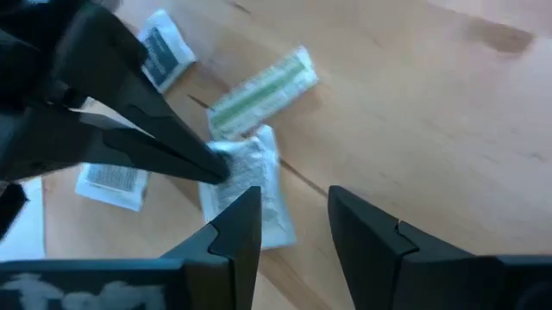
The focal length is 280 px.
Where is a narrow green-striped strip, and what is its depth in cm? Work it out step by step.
Pixel: (252, 99)
Opposite edges: (214, 124), (303, 65)
Size in the image = √((303 − 214)² + (124 − 65)²) = 107 px
True size ≈ 5.3 cm
Distance from the camera = focal length × true size / size in the image = 280 × 5.3 / 107 = 13.9 cm
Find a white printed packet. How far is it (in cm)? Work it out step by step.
Pixel: (267, 93)
Opposite edges: (210, 129), (312, 64)
Size in the image = √((312 − 210)² + (129 − 64)²) = 121 px
True size ≈ 6.1 cm
Distance from the camera = focal length × true size / size in the image = 280 × 6.1 / 121 = 14.1 cm
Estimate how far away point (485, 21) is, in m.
0.101
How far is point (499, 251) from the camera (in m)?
0.088
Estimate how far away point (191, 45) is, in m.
0.163
